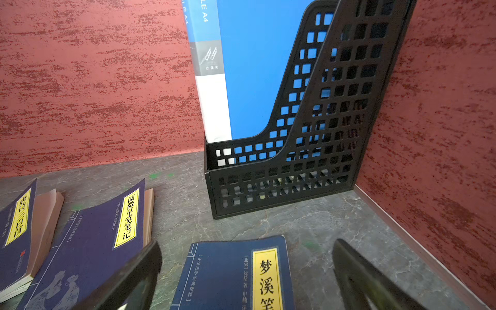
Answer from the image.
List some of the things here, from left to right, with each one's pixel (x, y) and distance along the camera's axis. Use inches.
dark blue book: [97, 241]; 10.0 in
dark blue book: [254, 274]; 7.9 in
black plastic file holder: [313, 143]; 10.3 in

